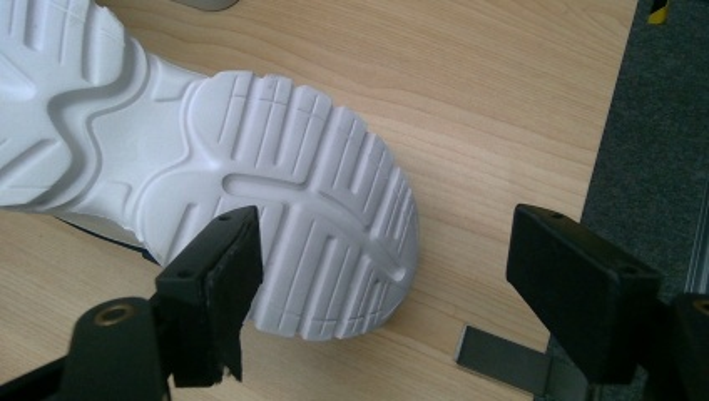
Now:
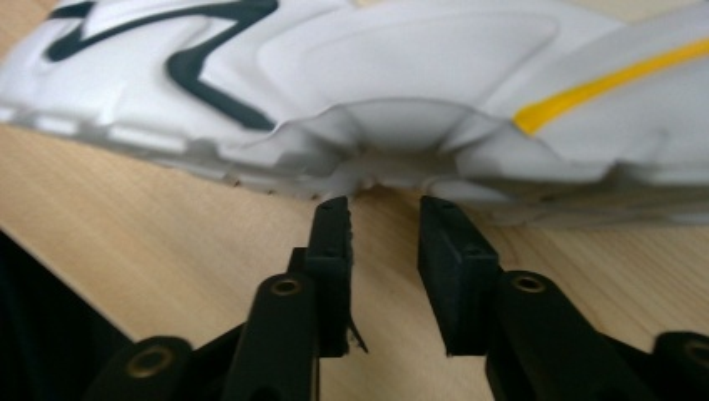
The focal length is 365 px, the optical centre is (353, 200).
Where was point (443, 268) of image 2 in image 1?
on the gripper
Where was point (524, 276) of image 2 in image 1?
on the gripper
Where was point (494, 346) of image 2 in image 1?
on the gripper
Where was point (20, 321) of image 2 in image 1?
out of view
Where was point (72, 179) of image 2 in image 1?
out of view
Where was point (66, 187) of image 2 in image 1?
out of view
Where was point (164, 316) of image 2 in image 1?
hidden
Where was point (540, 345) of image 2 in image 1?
on the gripper
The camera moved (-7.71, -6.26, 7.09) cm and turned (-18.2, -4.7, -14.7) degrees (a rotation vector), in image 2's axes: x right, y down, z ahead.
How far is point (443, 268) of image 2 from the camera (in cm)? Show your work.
In image 1: it moves with the camera, so can't triangulate
Depth by eye ≈ 8.0 cm
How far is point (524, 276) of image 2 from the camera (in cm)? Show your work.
In image 1: it moves with the camera, so can't triangulate
Depth by eye ≈ 7.2 cm
